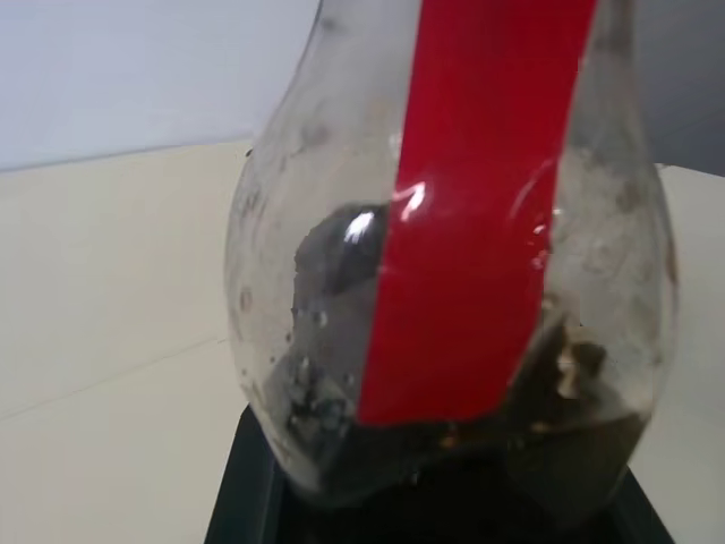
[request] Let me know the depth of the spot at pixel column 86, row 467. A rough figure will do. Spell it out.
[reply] nineteen centimetres
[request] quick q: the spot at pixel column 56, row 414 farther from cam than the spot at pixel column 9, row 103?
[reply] no
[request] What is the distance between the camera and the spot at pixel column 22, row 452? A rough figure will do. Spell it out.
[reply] nineteen centimetres
